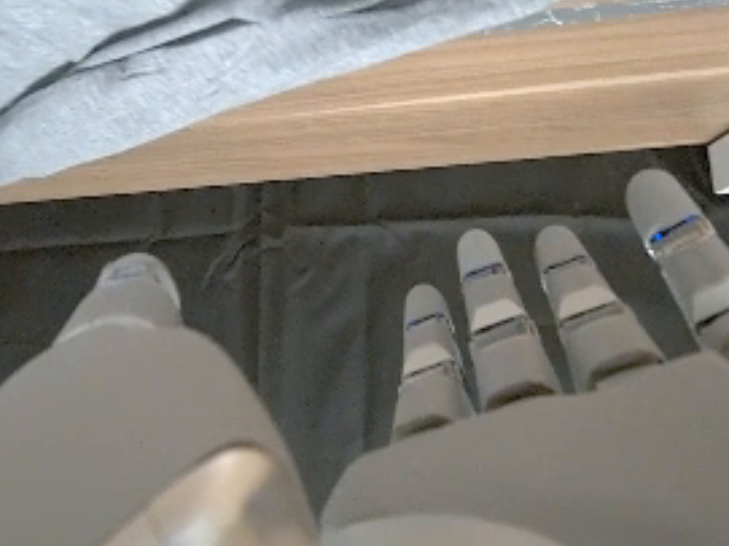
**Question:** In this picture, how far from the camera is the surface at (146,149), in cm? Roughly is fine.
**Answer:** Depth: 49 cm.

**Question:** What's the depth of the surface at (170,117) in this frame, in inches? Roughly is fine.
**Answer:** That's 13 in.

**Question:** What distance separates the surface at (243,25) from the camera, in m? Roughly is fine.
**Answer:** It's 0.26 m away.

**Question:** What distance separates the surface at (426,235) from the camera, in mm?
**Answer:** I'd say 587 mm.

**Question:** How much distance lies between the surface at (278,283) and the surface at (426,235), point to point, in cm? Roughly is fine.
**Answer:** My estimate is 15 cm.

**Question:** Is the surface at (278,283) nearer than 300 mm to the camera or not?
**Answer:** no

